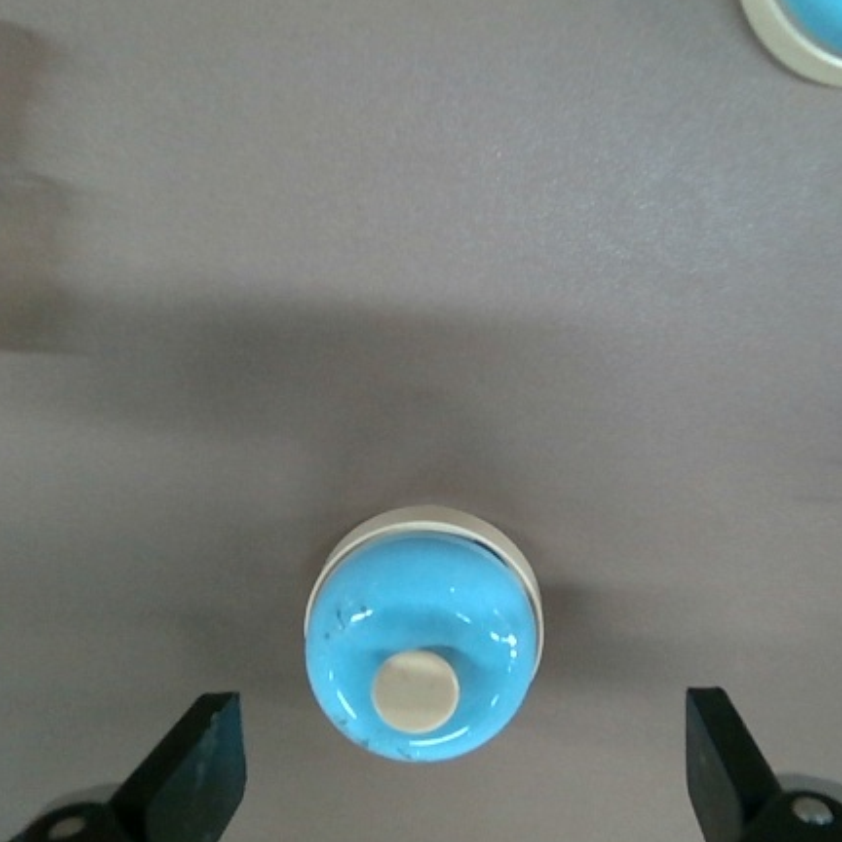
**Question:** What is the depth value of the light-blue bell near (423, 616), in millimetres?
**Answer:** 175 mm.

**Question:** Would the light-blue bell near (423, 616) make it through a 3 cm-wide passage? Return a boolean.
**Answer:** False

